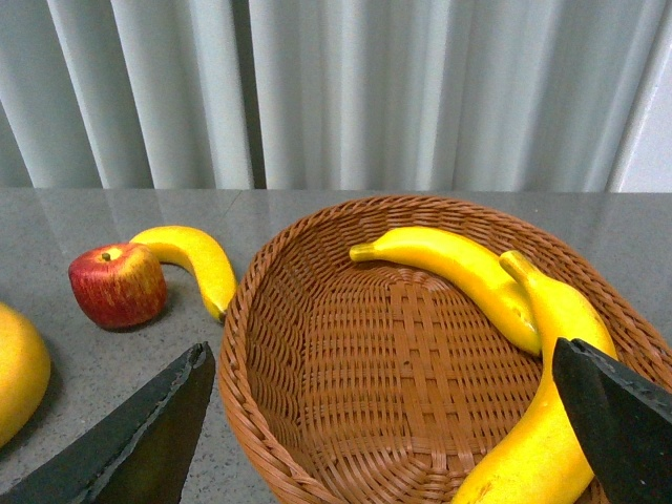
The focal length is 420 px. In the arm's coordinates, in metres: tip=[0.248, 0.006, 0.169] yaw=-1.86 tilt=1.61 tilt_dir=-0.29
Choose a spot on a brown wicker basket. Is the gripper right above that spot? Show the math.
Brown wicker basket: at (370, 383)
Spot straight below the gripper: below the image
Offset right in the image ≈ 0.010 m
Offset up in the image ≈ 0.130 m
Image right, in the arm's axes = (cos(yaw), sin(yaw)) = (cos(-1.86), sin(-1.86)) = (-0.285, -0.958)
Image up, in the arm's axes = (-sin(yaw), cos(yaw)) = (0.958, -0.285)
Move = offset right × image right + offset up × image up = 0.010 × (-0.285, -0.958) + 0.130 × (0.958, -0.285) = (0.122, -0.047) m
Goal = tip + move = (0.248, 0.006) + (0.122, -0.047) = (0.370, -0.041) m
Distance to move = √(0.122² + (-0.047)²) = 0.131 m
Lined up (within 0.02 m)? 0.131 ≥ 0.02, so no
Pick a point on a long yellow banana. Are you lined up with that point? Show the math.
Long yellow banana: at (538, 466)
Spot straight below the gripper: below the image
Offset right in the image ≈ 0.078 m
Offset up in the image ≈ 0.040 m
Image right, in the arm's axes = (cos(yaw), sin(yaw)) = (cos(-1.86), sin(-1.86)) = (-0.285, -0.958)
Image up, in the arm's axes = (-sin(yaw), cos(yaw)) = (0.958, -0.285)
Move = offset right × image right + offset up × image up = 0.078 × (-0.285, -0.958) + 0.040 × (0.958, -0.285) = (0.016, -0.086) m
Goal = tip + move = (0.248, 0.006) + (0.016, -0.086) = (0.264, -0.080) m
Distance to move = √(0.016² + (-0.086)²) = 0.087 m
Lined up (within 0.02 m)? 0.087 ≥ 0.02, so no
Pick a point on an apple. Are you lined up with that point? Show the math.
Apple: at (118, 282)
Spot straight below the gripper: below the image
Offset right in the image ≈ -0.179 m
Offset up in the image ≈ 0.194 m
Image right, in the arm's axes = (cos(yaw), sin(yaw)) = (cos(-1.86), sin(-1.86)) = (-0.285, -0.958)
Image up, in the arm's axes = (-sin(yaw), cos(yaw)) = (0.958, -0.285)
Move = offset right × image right + offset up × image up = -0.179 × (-0.285, -0.958) + 0.194 × (0.958, -0.285) = (0.237, 0.116) m
Goal = tip + move = (0.248, 0.006) + (0.237, 0.116) = (0.485, 0.122) m
Distance to move = √(0.237² + 0.116²) = 0.264 m
Lined up (within 0.02 m)? 0.264 ≥ 0.02, so no
